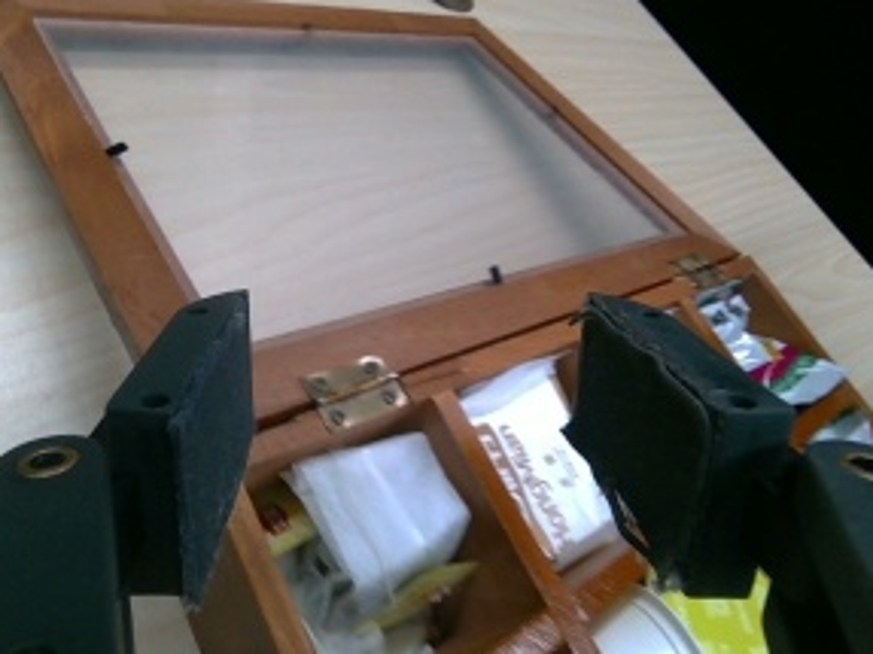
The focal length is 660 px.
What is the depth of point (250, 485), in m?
0.14
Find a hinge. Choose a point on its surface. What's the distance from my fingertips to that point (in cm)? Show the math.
Where the fingertips would meet: pixel (418, 354), depth ≈ 11.4 cm
Hinge: pixel (354, 390), depth ≈ 16.1 cm
Forward = object depth - fingertip depth = 16.1 - 11.4 = 4.7 cm
Right of the fingertips ≈ -1.1 cm
Down from the fingertips ≈ 1.2 cm
Straight-line distance = sqrt(forward^2 + right^2 + down^2) = sqrt(4.7^2 + (-1.1)^2 + 1.2^2) = 5.0 cm
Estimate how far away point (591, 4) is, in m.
0.51
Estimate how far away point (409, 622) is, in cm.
16.5
